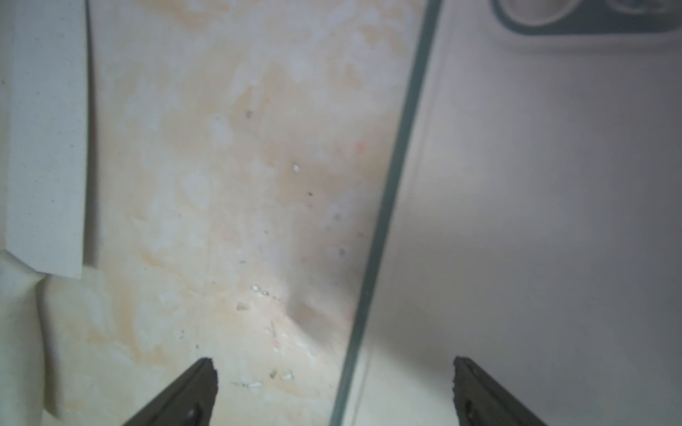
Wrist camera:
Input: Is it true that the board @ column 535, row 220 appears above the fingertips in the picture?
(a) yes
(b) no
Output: a
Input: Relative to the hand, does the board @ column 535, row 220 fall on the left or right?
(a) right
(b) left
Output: a
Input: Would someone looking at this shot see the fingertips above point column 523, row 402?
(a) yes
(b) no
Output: a
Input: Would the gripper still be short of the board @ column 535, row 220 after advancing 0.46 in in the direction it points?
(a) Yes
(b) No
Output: a
